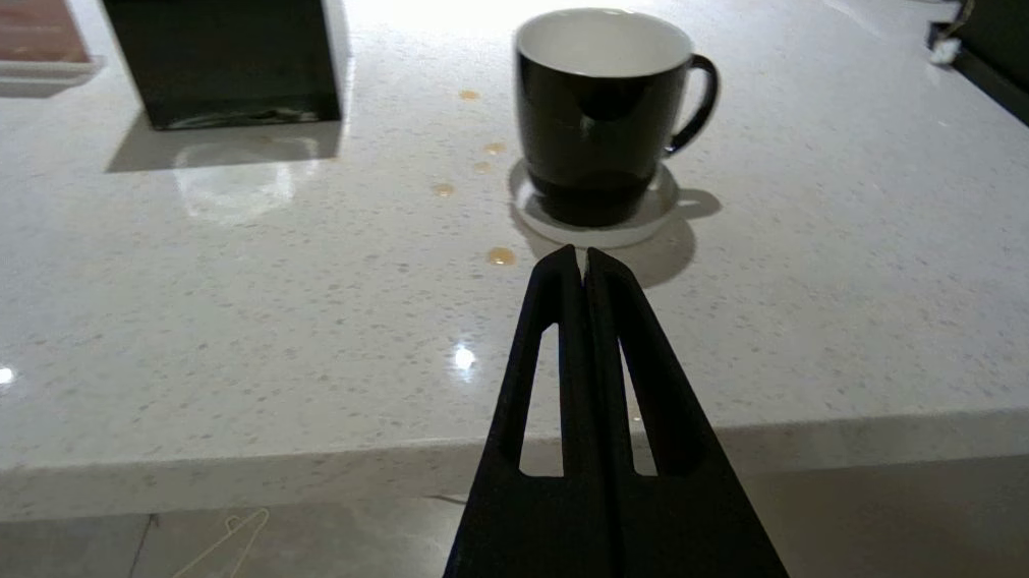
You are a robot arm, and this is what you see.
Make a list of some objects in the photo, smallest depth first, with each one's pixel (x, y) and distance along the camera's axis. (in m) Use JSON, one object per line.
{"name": "black mug", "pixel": [598, 92], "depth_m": 0.316}
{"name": "white coaster", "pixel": [661, 197], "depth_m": 0.393}

